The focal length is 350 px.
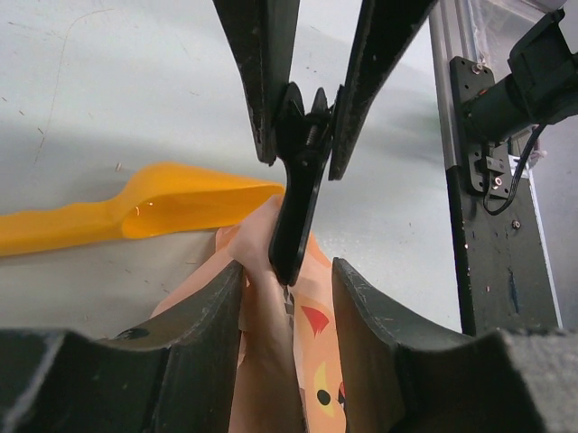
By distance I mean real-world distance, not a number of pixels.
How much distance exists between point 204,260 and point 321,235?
0.357 feet

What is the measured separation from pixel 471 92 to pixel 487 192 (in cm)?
13.9

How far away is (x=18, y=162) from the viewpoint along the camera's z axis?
25.6 cm

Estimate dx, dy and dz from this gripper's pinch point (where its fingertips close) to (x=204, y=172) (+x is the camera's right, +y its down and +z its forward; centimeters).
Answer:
(-6.0, -5.1, 10.1)

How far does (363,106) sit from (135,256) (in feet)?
0.725

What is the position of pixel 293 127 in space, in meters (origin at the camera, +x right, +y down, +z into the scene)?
(0.001, -0.035, 0.135)

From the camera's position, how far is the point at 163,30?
1.091 ft

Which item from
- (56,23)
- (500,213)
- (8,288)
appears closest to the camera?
(8,288)

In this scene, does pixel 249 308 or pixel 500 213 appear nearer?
pixel 249 308

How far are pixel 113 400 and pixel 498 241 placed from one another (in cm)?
43.8

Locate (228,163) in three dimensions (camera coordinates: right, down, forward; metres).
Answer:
(-0.056, -0.050, 0.315)

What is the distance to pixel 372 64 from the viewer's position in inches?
3.72

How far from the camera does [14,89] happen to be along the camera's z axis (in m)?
0.271

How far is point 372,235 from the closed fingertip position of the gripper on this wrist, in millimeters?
213

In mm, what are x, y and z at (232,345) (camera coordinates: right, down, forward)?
(-19, 41, 114)

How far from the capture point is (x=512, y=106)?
1.245 ft

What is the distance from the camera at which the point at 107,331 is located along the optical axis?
245mm

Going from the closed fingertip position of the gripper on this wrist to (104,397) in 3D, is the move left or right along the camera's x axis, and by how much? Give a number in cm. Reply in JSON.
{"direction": "left", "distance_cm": 2.2}

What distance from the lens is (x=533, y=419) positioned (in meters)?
0.032

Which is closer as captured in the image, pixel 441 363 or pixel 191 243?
pixel 441 363

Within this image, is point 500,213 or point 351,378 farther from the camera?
point 500,213

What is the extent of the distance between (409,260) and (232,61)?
266 mm

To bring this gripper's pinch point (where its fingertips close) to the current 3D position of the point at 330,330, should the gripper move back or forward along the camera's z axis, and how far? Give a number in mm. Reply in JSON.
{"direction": "forward", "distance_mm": 31}

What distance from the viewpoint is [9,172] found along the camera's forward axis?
0.828 ft

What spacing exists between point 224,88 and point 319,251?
0.745 feet

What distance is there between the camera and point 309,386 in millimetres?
168

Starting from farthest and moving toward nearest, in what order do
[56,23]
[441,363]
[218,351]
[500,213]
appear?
[500,213]
[56,23]
[218,351]
[441,363]
